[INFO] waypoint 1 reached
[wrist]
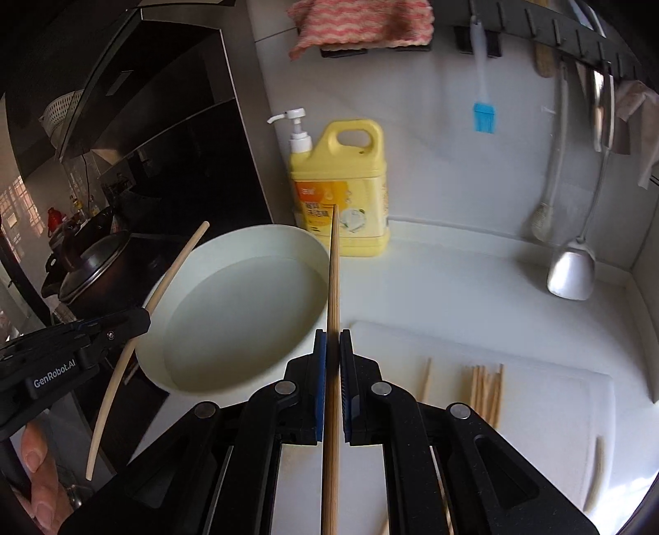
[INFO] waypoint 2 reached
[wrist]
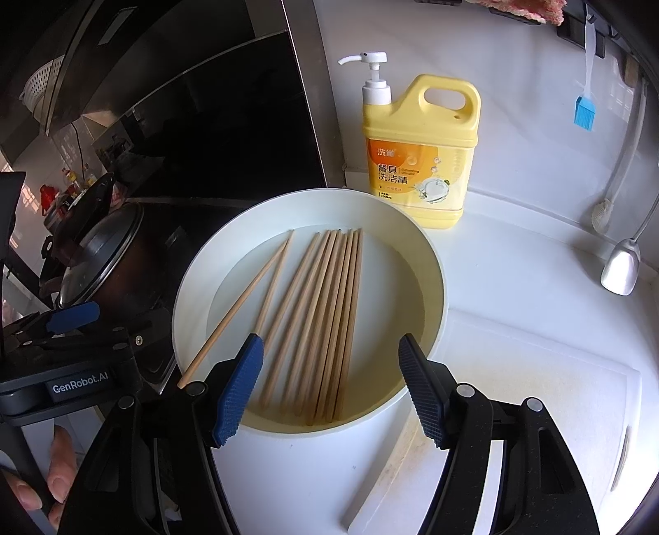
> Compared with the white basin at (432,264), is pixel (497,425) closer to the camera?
yep
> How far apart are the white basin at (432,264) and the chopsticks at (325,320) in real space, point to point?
127 mm
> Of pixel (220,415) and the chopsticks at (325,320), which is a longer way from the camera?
the chopsticks at (325,320)
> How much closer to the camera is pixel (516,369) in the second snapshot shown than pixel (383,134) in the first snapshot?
129 mm
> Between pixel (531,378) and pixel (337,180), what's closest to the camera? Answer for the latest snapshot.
pixel (531,378)
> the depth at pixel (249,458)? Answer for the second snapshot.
214 mm
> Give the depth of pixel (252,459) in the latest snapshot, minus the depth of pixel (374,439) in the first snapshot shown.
150 mm
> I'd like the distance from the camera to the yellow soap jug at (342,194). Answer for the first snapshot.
339 mm
